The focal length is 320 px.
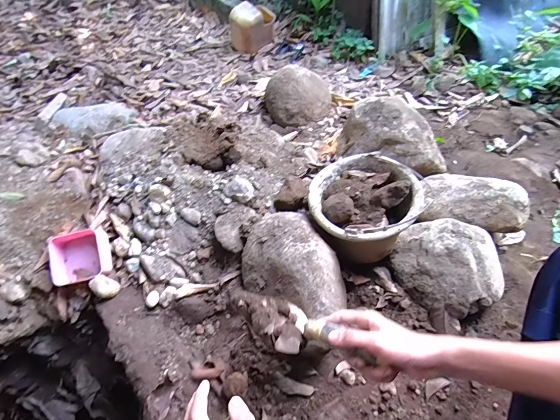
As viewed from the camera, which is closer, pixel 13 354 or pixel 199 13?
pixel 13 354

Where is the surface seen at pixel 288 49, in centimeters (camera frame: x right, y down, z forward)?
(4.1, -78.1, 154.3)

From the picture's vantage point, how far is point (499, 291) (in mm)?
666

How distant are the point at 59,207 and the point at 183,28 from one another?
137.8 cm

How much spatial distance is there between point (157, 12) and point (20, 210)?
162.3 centimetres

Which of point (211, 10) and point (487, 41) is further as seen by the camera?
point (211, 10)

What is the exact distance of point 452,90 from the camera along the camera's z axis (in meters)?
1.352

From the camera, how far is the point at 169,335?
26.84 inches

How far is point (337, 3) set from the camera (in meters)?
1.539

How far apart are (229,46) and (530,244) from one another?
4.995 feet

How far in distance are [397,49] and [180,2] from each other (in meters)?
1.366

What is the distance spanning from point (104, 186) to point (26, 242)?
0.717 feet

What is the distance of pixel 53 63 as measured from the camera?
149.6cm

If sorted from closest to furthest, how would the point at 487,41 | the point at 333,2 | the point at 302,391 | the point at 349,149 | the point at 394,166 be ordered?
the point at 302,391 < the point at 394,166 < the point at 349,149 < the point at 487,41 < the point at 333,2

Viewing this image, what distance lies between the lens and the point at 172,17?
1.865 m

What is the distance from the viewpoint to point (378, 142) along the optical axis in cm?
91.2

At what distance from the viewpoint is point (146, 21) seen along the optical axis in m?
1.842

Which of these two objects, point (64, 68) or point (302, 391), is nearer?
point (302, 391)

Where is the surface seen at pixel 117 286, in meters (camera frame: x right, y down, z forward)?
(-0.373, 0.177, 0.727)

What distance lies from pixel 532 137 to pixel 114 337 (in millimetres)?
1405

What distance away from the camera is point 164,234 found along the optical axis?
30.16 inches

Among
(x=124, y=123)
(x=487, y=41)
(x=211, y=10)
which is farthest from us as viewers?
(x=211, y=10)

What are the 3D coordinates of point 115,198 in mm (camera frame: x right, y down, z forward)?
(-425, -31, 821)
